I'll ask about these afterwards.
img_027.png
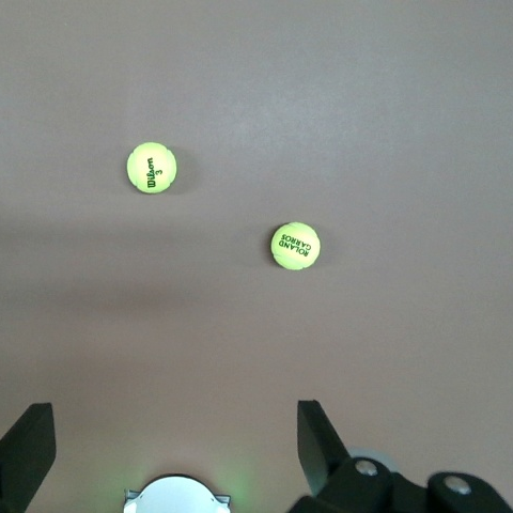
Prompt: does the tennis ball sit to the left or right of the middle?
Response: left

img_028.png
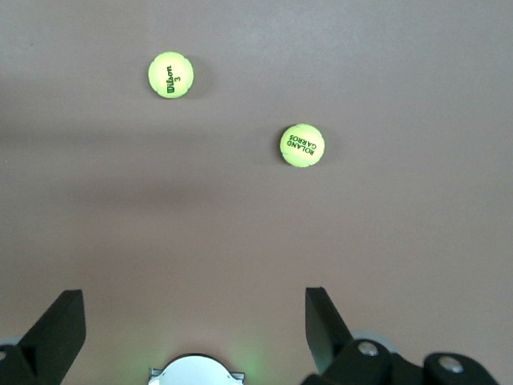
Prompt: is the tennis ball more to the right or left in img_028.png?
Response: left

